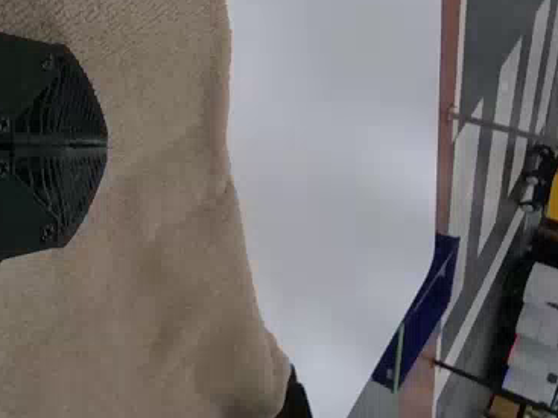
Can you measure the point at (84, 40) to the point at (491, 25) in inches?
161.2 inches
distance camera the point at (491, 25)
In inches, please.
151.8 inches
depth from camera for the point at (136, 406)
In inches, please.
13.6 inches
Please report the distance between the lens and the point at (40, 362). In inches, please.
11.0 inches
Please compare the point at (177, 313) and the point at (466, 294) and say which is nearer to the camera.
The point at (177, 313)
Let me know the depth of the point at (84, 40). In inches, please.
9.2 inches
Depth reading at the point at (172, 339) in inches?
13.6 inches
